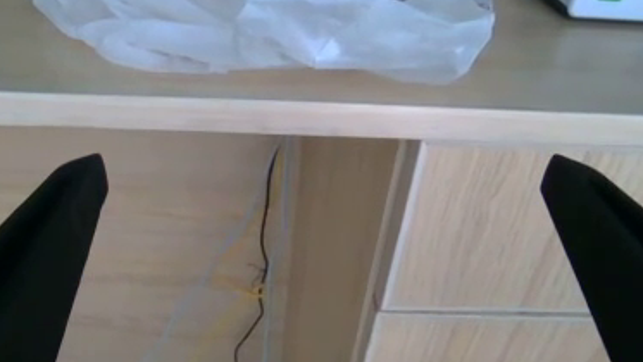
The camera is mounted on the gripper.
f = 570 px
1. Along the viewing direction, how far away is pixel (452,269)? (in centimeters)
Pixel (452,269) has a depth from the camera of 34.0 centimeters.
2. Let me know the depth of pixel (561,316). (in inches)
From the lens, pixel (561,316) is about 14.6 inches away.
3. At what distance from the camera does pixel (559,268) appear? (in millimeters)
From the viewpoint of this photo, pixel (559,268) is 350 millimeters away.
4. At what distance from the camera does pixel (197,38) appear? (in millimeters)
In this image, the depth of pixel (197,38) is roughly 260 millimeters.
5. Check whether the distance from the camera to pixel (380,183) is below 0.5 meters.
Yep
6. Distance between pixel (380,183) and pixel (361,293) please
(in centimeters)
Pixel (380,183) and pixel (361,293) sit about 8.6 centimeters from each other.
